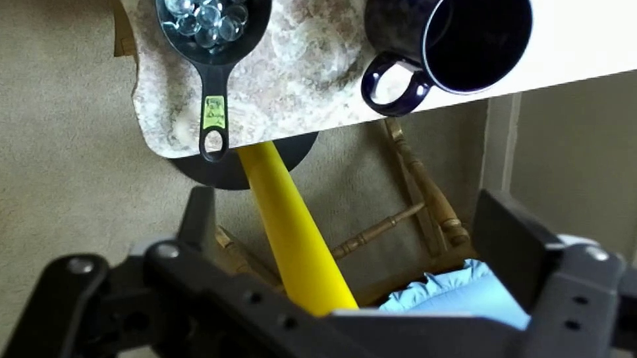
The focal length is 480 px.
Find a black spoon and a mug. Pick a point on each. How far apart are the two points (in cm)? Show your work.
Black spoon: pixel (215, 79), depth: about 35.5 cm
Mug: pixel (400, 12), depth: about 33.9 cm
Difference across the image: about 13.9 cm
Depth difference = 35.5 - 33.9 = 1.6 cm
Total distance = sqrt(difference across the image^2 + depth difference^2) = sqrt(13.9^2 + 1.6^2) = 14.0 cm
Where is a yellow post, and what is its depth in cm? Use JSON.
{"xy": [288, 223], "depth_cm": 60.1}
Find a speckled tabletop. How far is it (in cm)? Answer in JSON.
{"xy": [301, 91], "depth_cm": 41.5}
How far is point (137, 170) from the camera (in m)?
1.03
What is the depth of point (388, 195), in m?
1.16
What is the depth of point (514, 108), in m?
1.05
